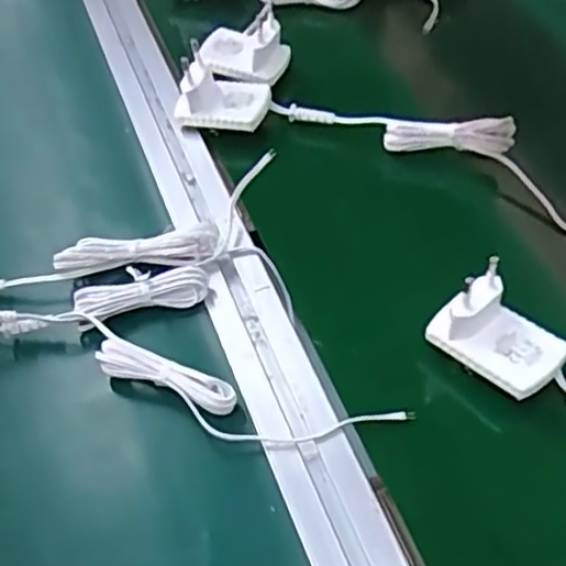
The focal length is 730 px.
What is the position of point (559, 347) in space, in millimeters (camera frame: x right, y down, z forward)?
(132, 32, 369)

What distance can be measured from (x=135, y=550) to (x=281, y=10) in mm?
430

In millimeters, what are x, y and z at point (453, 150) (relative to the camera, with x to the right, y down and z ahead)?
(105, -82, 482)

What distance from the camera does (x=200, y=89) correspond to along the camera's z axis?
488mm

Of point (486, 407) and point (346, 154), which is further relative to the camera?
point (346, 154)

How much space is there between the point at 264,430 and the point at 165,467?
5.4 cm

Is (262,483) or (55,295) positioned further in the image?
(55,295)

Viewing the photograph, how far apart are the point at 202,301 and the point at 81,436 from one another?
0.336 feet

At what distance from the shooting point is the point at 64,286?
0.420m

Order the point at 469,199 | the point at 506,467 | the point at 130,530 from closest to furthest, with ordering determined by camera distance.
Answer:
1. the point at 130,530
2. the point at 506,467
3. the point at 469,199

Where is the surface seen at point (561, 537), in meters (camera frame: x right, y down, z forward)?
(0.138, 0.128, 0.375)

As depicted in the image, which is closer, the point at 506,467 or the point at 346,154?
the point at 506,467

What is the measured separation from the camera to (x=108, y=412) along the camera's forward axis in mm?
376

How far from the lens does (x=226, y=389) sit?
0.360 m

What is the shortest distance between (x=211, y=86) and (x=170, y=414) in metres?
0.233

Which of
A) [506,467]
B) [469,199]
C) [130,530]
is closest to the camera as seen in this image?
[130,530]

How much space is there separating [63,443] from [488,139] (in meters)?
0.305

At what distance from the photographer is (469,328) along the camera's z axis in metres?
0.378

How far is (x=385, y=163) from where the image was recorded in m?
0.492

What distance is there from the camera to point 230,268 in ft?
1.415

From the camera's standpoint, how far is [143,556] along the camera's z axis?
33.5 centimetres

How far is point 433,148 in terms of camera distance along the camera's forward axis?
48.2 cm

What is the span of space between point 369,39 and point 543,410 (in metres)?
0.318
